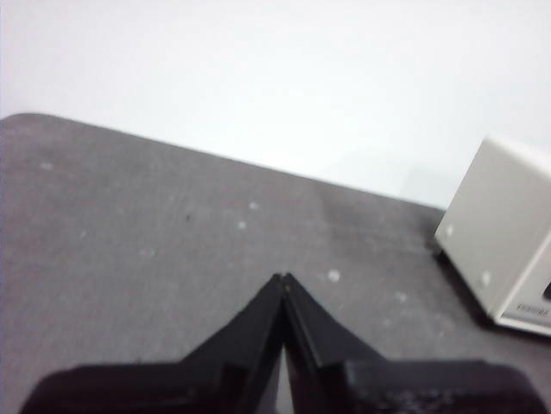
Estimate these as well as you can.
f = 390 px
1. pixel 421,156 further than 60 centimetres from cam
yes
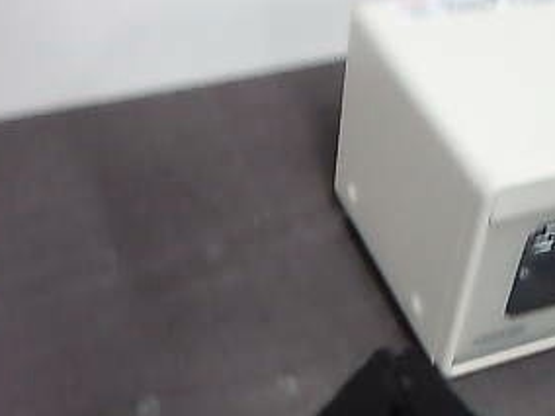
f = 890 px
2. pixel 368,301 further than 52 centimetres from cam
yes
